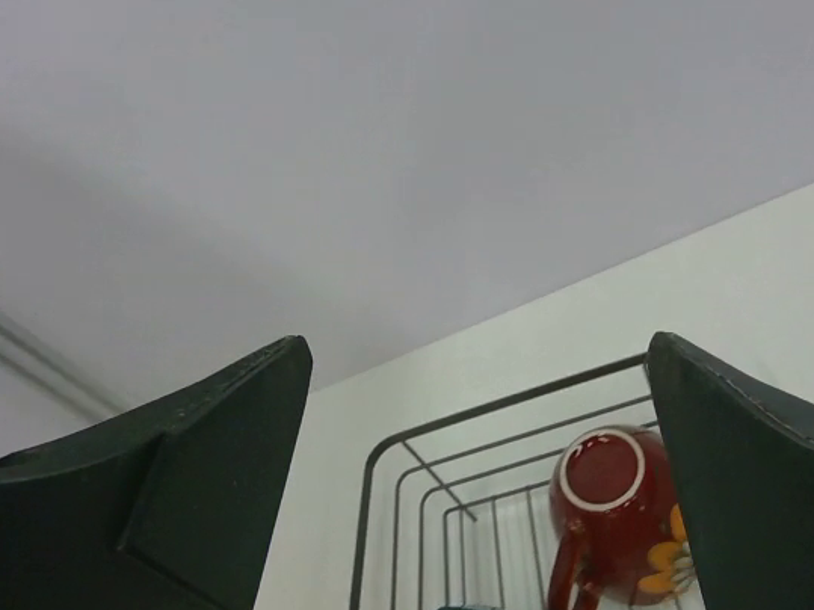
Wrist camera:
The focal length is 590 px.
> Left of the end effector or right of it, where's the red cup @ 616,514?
Right
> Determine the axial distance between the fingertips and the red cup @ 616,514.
35 millimetres
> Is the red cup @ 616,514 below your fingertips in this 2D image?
Yes
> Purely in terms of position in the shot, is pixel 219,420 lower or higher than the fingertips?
Lower
